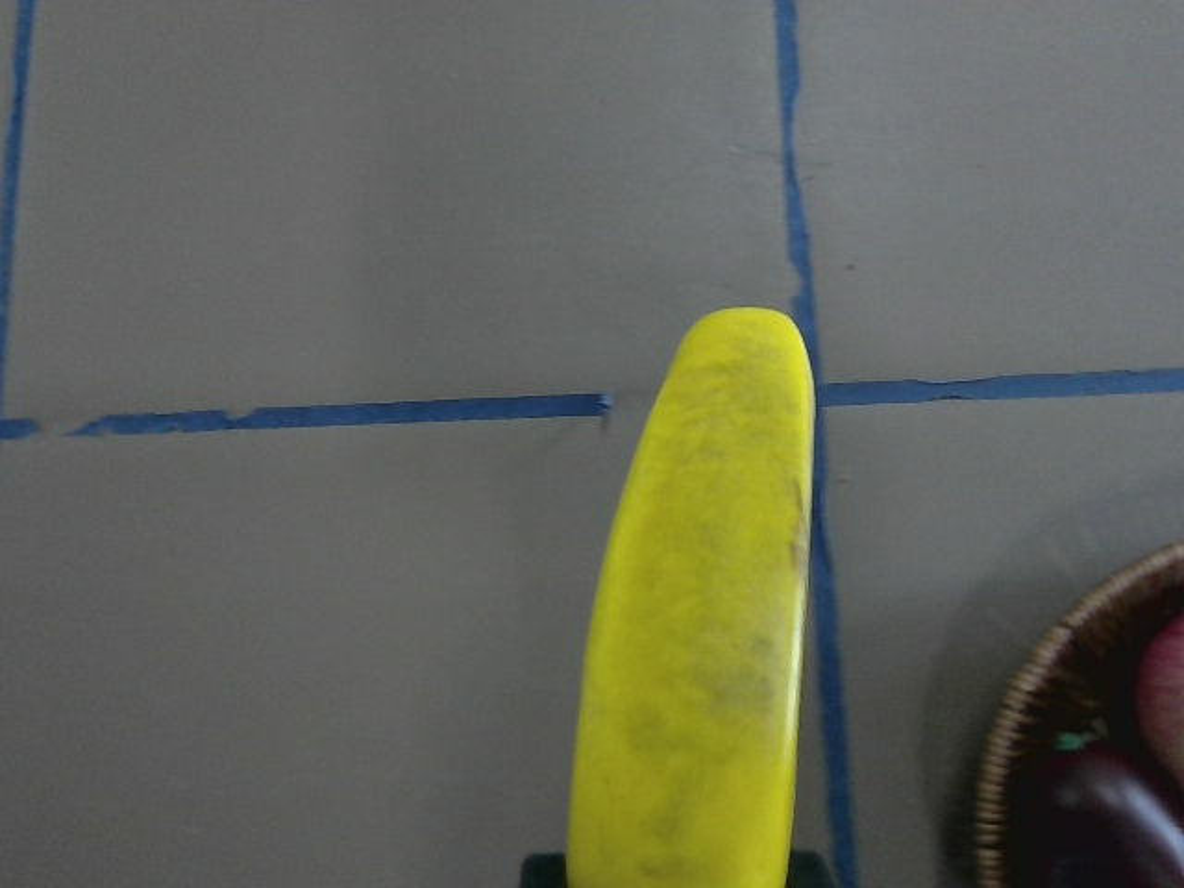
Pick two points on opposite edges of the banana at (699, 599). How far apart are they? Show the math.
True size ≈ 3.4 cm
Edges: (599, 594), (804, 606)
Size in pixels = √((804 - 599)² + (606 - 594)²) = 205 px
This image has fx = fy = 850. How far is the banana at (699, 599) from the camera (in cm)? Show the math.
Distance = focal length · true size / size in pixels = 850 · 3.4 / 205 = 14.1 cm
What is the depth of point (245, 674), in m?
0.387
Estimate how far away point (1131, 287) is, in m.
0.364
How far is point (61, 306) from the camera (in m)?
0.428
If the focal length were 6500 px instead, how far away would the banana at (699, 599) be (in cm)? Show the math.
Distance = focal length · true size / size in pixels = 6500 · 3.4 / 205 = 107.8 cm
